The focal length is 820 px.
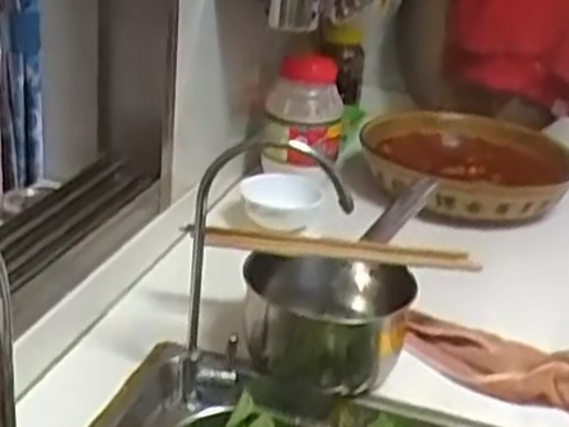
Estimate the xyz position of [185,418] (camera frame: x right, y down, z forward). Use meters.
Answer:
(-0.092, 0.189, 0.756)

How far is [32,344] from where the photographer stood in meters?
0.735

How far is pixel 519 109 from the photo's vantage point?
136.4 centimetres

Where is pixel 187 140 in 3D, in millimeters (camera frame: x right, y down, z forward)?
(-130, -98, 1100)

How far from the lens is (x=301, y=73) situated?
111.6 centimetres

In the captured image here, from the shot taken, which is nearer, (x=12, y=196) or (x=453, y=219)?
(x=12, y=196)

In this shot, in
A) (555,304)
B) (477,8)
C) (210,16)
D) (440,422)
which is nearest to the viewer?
(440,422)

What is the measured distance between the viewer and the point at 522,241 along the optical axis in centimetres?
143.7

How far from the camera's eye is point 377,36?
148.1cm

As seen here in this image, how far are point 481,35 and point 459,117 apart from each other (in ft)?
0.460

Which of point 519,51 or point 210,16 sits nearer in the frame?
point 210,16

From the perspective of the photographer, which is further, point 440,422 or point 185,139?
point 185,139

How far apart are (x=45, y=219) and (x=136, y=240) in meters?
0.116

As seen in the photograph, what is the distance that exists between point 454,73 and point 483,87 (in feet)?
0.175

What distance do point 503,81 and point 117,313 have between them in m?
0.811

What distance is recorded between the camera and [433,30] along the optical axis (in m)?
1.381

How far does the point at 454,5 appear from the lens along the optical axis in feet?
4.444

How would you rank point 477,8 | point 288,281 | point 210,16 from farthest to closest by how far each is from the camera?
point 477,8 → point 210,16 → point 288,281

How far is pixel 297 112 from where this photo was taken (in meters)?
1.174

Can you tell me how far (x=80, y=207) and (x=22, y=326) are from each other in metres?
0.164

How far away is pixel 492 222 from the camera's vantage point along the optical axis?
1115 millimetres

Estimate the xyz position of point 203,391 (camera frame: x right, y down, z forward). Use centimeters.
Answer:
(-7.5, 16.5, 76.0)

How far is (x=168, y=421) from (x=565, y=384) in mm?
367
